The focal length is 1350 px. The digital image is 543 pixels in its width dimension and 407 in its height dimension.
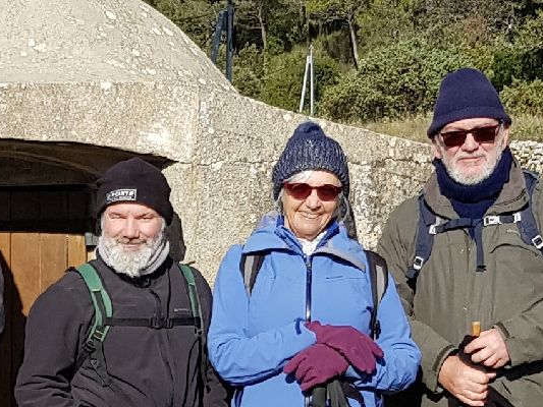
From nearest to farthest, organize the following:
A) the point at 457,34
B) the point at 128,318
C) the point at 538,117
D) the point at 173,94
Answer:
the point at 128,318
the point at 173,94
the point at 538,117
the point at 457,34

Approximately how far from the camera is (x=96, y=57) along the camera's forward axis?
4.85 m

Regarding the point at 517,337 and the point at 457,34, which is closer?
the point at 517,337

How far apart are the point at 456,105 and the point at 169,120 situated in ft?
3.34

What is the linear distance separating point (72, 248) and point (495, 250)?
1.87m

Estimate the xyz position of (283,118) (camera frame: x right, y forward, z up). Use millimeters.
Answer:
(35, 4401, 273)

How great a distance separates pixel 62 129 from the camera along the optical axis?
420cm

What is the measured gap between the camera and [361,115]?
32.3 metres

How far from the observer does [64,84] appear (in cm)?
423

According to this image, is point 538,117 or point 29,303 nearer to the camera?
point 29,303

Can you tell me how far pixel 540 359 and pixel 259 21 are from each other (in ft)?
136

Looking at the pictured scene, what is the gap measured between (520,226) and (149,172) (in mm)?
930

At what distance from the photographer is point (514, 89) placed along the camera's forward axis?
28879mm

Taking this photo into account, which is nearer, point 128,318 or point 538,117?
point 128,318

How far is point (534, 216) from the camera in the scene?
351 cm

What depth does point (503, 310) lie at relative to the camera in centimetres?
346

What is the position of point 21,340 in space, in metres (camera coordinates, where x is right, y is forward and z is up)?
(-0.91, 4.87, -0.50)

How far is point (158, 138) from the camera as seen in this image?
4199 millimetres

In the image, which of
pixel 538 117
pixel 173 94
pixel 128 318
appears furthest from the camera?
pixel 538 117

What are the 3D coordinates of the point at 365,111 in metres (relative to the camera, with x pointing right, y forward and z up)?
(2.13, 32.18, 2.14)

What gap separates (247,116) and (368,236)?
609 mm

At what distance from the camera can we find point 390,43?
123 ft

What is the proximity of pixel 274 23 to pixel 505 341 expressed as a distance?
42241 mm
